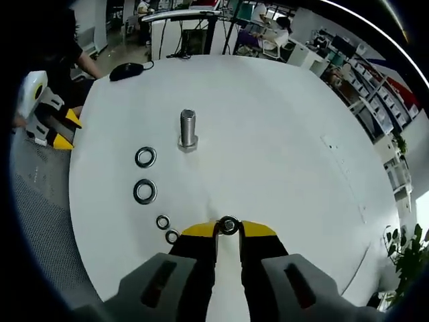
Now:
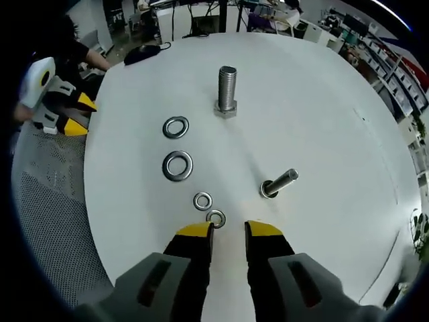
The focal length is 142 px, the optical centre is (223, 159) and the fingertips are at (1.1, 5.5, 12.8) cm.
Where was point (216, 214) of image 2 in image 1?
[173, 233]
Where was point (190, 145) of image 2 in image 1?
[156, 175]
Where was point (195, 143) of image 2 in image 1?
[160, 174]
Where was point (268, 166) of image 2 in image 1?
[221, 196]
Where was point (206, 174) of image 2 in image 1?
[167, 201]
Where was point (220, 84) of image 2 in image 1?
[182, 125]
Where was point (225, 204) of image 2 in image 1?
[181, 225]
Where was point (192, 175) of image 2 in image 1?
[156, 200]
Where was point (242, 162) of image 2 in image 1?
[197, 192]
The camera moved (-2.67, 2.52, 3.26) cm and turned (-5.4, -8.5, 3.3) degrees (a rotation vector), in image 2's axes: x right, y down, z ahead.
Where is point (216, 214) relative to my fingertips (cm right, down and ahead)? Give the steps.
Same point in image 1: (173, 233)
Lens distortion: too large to triangulate
Depth ≈ 13.4 cm
Right of the camera ≈ -0.7 cm
Down from the camera ≈ 5.5 cm
From the fingertips = (right, down, depth) - fingertips = (-0.7, 5.5, 13.4) - (1.1, 5.5, 12.8) = (-1.8, 0.0, 0.6) cm
Would the fingertips close on that exact spot? maybe
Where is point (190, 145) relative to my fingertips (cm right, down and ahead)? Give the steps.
Same point in image 1: (156, 175)
Lens distortion: too large to triangulate
Depth ≈ 16.4 cm
Right of the camera = (x - centre x) · depth / focal length = (190 - 223) · 16.4 / 142 = -3.8 cm
Down from the camera = (y - centre y) · depth / focal length = (145 - 159) · 16.4 / 142 = -1.6 cm
From the fingertips = (right, down, depth) - fingertips = (-3.8, -1.6, 16.4) - (1.1, 5.5, 12.8) = (-4.9, -7.1, 3.6) cm
Would the fingertips close on that exact spot? no
